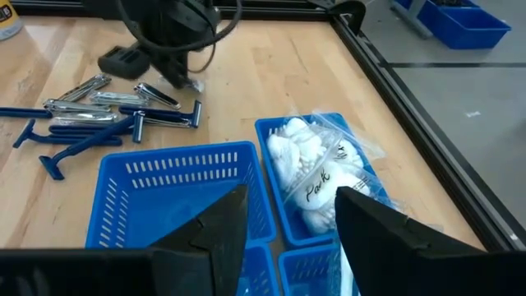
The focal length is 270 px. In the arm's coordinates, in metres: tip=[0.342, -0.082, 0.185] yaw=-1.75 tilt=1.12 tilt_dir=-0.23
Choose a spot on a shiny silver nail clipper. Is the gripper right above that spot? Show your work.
Shiny silver nail clipper: pixel (143, 89)
Going straight down, the gripper lands: below the picture
Offset right in the picture ≈ -0.178 m
Offset up in the picture ≈ 0.274 m
Picture right, in the arm's axes = (cos(yaw), sin(yaw)) = (cos(-1.75), sin(-1.75)) = (-0.178, -0.984)
Picture up, in the arm's axes = (-sin(yaw), cos(yaw)) = (0.984, -0.178)
Move = offset right * picture right + offset up * picture up = -0.178 * (-0.178, -0.984) + 0.274 * (0.984, -0.178) = (0.301, 0.126) m
Target = tip + move = (0.342, -0.082) + (0.301, 0.126) = (0.643, 0.044) m
Length of the move = sqrt(0.301^2 + 0.126^2) = 0.326 m
Lined up (within 0.02 m)? 0.326 >= 0.02, so no
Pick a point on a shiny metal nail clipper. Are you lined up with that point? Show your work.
Shiny metal nail clipper: pixel (101, 79)
Going straight down, the gripper lands: below the picture
Offset right in the picture ≈ -0.246 m
Offset up in the picture ≈ 0.293 m
Picture right, in the arm's axes = (cos(yaw), sin(yaw)) = (cos(-1.75), sin(-1.75)) = (-0.178, -0.984)
Picture up, in the arm's axes = (-sin(yaw), cos(yaw)) = (0.984, -0.178)
Move = offset right * picture right + offset up * picture up = -0.246 * (-0.178, -0.984) + 0.293 * (0.984, -0.178) = (0.332, 0.190) m
Target = tip + move = (0.342, -0.082) + (0.332, 0.190) = (0.674, 0.108) m
Length of the move = sqrt(0.332^2 + 0.190^2) = 0.383 m
Lined up (within 0.02 m)? 0.383 >= 0.02, so no
